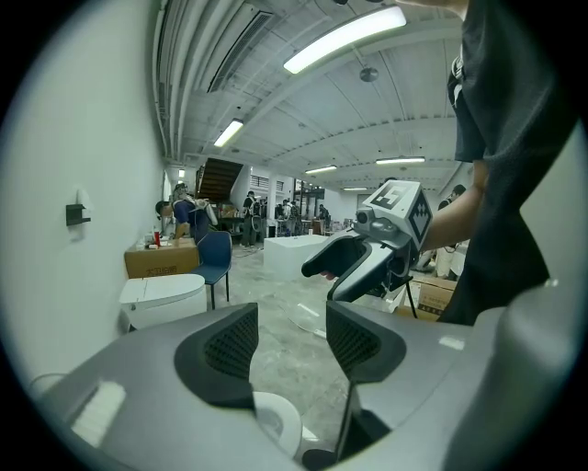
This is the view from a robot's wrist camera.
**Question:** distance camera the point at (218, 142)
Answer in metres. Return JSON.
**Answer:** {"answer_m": 2.35}

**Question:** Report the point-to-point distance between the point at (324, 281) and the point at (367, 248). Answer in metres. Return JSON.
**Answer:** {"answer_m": 2.16}

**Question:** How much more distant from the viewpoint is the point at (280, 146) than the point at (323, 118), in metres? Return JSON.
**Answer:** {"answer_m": 1.26}

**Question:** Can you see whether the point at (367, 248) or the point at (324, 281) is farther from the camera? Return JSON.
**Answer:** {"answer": "point at (324, 281)"}

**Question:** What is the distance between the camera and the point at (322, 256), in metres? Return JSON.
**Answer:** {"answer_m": 0.21}

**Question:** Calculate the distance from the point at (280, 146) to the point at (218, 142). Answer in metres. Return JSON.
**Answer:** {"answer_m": 1.60}

